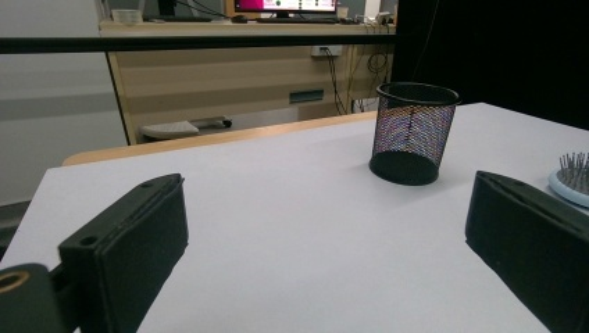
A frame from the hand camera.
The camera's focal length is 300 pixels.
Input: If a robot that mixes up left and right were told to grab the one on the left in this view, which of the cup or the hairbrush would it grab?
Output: the hairbrush
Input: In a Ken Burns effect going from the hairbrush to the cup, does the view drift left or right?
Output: left
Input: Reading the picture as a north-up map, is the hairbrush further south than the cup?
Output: yes
